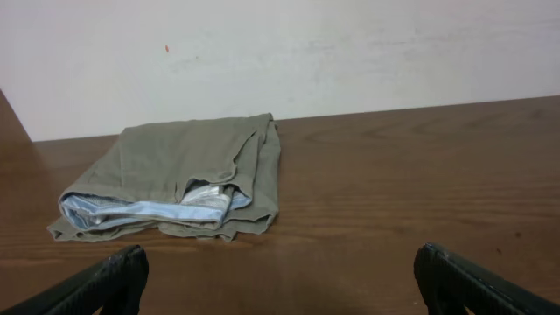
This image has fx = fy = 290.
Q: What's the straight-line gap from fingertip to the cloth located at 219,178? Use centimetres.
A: The gap is 27.6 centimetres.
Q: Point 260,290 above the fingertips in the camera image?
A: No.
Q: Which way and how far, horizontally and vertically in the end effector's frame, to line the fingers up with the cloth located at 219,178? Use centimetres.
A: It's 8.0 centimetres to the left and 11.0 centimetres down.
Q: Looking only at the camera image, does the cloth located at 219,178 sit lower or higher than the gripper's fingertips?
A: In the camera image, the cloth located at 219,178 appears higher than the gripper's fingertips.
